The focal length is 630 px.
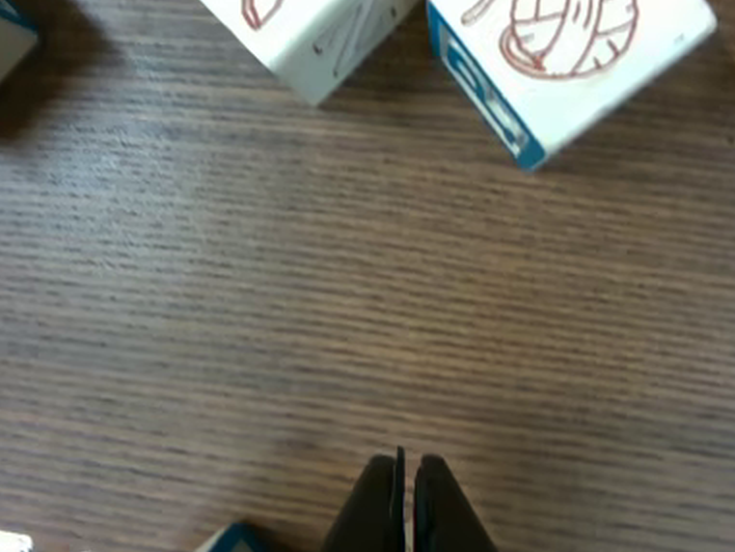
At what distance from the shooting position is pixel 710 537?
0.380ft

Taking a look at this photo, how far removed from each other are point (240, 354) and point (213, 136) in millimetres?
43

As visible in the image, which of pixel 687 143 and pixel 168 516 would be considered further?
pixel 168 516

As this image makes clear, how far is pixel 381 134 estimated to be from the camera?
4.67 inches

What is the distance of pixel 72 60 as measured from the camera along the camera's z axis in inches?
4.98

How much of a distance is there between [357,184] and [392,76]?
0.02 meters

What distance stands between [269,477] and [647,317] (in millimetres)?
80

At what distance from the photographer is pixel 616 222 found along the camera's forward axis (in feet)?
0.37

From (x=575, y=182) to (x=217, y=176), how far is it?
69 mm

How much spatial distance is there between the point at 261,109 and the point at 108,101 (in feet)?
0.10

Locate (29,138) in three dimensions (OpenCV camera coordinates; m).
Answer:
(-0.068, -0.028, 0.129)

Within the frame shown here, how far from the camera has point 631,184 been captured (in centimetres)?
11.3

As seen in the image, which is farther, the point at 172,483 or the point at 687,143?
the point at 172,483

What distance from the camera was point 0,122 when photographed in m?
0.13

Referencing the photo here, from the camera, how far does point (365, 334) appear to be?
0.12 metres

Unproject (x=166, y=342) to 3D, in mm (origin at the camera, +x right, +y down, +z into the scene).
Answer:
(-40, 13, 129)

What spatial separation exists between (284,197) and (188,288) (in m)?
0.03

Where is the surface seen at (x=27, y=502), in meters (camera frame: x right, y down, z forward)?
(-0.071, 0.047, 0.136)

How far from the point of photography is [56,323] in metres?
0.13

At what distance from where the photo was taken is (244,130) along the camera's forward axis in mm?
123
